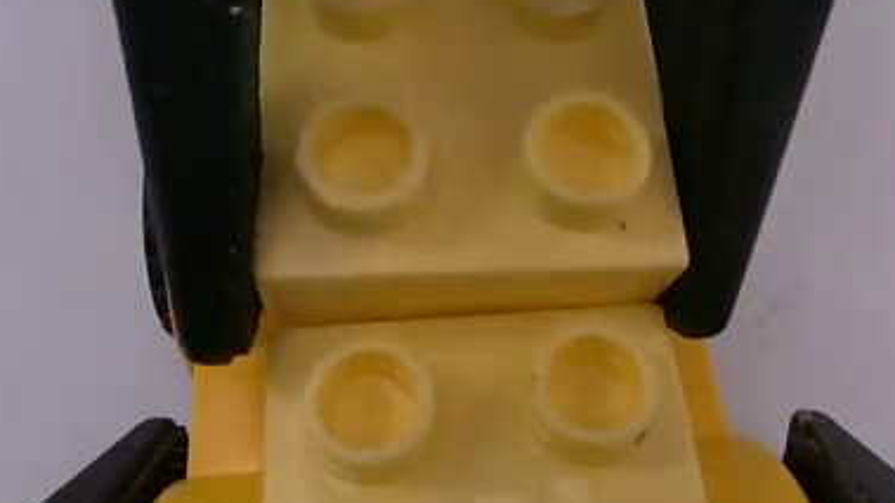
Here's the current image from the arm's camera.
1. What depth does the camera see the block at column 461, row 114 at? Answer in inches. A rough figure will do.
3 in
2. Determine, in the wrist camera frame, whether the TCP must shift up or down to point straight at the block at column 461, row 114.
up
